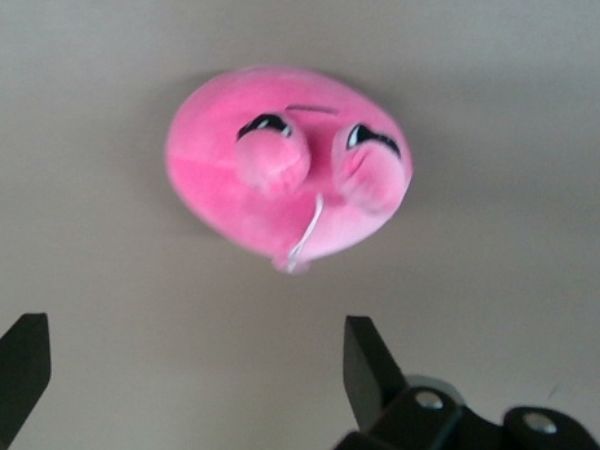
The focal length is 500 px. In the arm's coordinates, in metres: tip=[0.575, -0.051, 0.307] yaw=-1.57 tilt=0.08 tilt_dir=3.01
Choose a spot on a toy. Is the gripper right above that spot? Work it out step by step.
Toy: at (289, 162)
Going straight down, the gripper lands at: (216, 194)
Error right in the image ≈ 0.044 m
Error up in the image ≈ 0.036 m
Image right, in the arm's axes = (cos(yaw), sin(yaw)) = (cos(-1.57), sin(-1.57)) = (0.001, -1.000)
Image up, in the arm's axes = (-sin(yaw), cos(yaw)) = (1.000, 0.001)
Move = error right × image right + error up × image up = 0.044 × (0.001, -1.000) + 0.036 × (1.000, 0.001) = (0.036, -0.044) m
Target = tip + move = (0.575, -0.051) + (0.036, -0.044) = (0.611, -0.095) m
Length of the move = √(0.036² + (-0.044)²) = 0.057 m
Lined up (within 0.02 m)? 0.057 ≥ 0.02, so no
